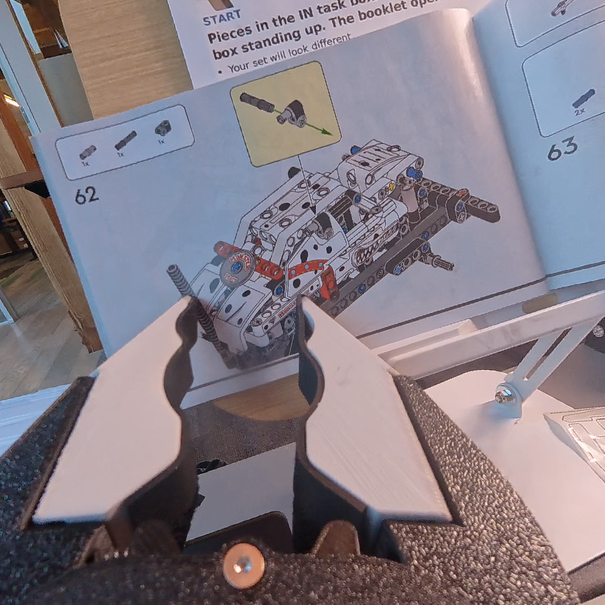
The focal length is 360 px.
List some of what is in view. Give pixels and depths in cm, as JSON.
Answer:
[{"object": "open instruction booklet", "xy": [288, 199], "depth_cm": 15.5}]

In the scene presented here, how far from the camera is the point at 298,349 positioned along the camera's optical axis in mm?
152

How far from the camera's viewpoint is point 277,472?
302 mm

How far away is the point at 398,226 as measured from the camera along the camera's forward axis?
0.535 ft

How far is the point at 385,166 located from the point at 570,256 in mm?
89

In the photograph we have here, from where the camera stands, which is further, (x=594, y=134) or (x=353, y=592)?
(x=594, y=134)

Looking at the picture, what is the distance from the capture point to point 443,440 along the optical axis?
0.080 m

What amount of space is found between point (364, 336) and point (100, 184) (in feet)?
0.417

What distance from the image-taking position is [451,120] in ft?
0.557

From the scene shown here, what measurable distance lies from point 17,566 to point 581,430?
1.190 feet

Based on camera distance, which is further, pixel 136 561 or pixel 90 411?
pixel 90 411

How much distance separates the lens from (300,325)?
12.7 centimetres

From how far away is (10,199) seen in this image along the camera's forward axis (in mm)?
1743

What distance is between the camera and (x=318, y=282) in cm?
15.5

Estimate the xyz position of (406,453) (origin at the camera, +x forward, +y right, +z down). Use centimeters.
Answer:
(7.5, 2.1, 3.2)

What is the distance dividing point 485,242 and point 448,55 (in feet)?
0.259

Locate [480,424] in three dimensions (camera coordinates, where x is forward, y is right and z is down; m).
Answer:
(0.314, 0.145, 0.106)
